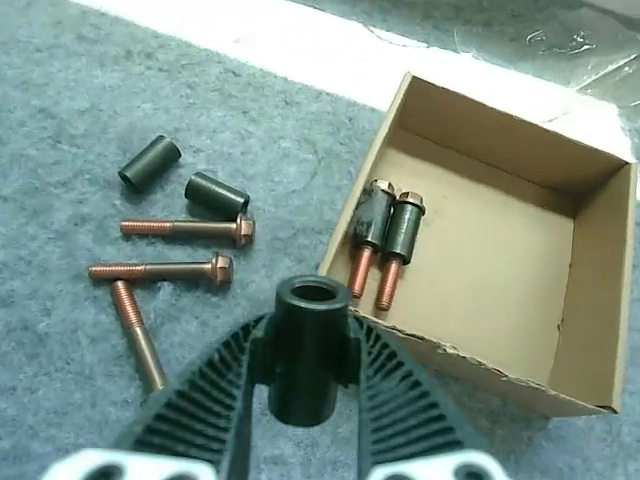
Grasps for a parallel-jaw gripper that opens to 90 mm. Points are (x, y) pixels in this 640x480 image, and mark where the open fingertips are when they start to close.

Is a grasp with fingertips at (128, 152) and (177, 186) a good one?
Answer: Yes

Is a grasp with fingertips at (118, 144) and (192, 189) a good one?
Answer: No

